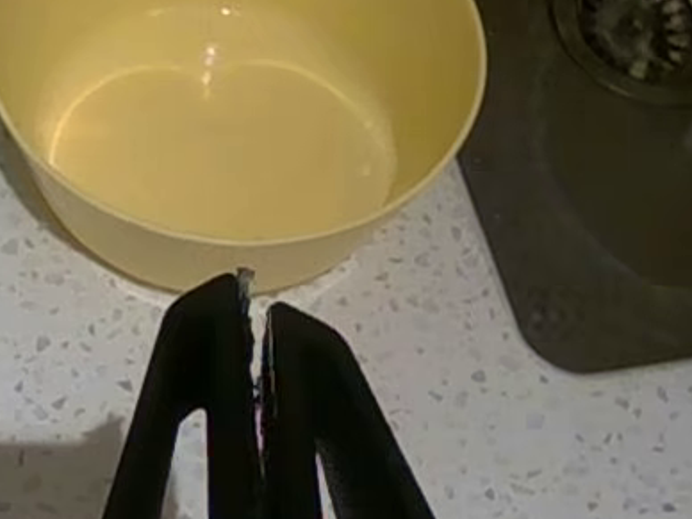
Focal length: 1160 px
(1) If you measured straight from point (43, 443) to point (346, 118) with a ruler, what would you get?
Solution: Approximately 0.13 metres.
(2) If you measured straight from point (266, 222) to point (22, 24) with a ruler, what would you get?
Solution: Approximately 0.08 metres.
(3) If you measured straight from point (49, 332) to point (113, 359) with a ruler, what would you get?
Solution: Approximately 0.02 metres.
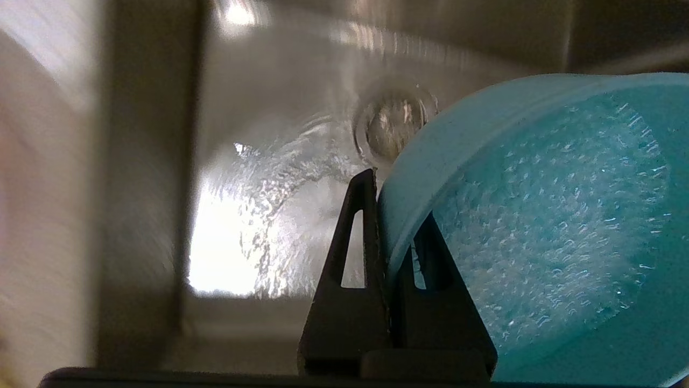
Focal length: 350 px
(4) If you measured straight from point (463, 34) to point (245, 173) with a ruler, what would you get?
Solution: Approximately 0.31 metres.
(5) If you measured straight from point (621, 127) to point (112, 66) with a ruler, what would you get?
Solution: Approximately 0.23 metres.
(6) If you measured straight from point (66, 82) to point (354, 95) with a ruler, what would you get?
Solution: Approximately 0.30 metres.
